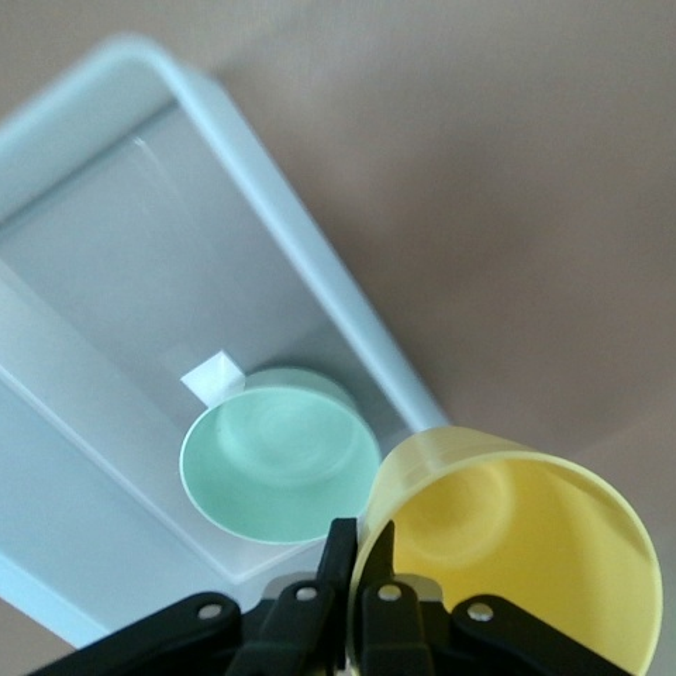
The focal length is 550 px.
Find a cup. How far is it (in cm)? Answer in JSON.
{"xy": [533, 549], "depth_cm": 19.8}
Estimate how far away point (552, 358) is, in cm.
36.5
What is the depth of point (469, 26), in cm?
27.3
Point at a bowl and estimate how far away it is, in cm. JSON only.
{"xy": [279, 451], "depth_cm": 38.1}
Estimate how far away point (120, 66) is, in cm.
18.5
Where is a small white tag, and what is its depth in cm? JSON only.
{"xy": [214, 379], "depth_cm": 35.2}
